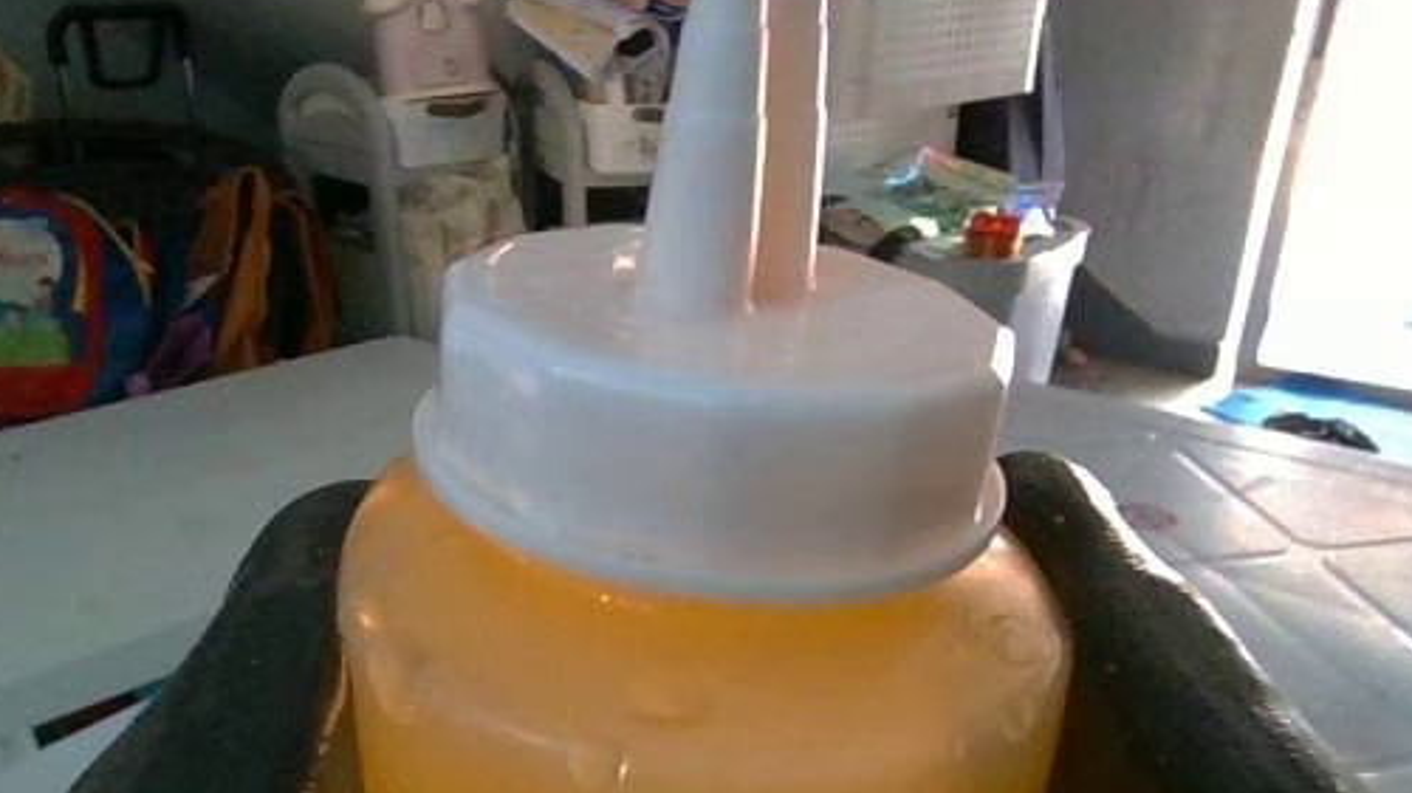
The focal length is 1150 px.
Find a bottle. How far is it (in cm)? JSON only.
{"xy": [710, 661], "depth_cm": 6.1}
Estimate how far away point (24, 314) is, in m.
1.25
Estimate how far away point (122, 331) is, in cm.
127.1
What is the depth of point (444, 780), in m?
0.06
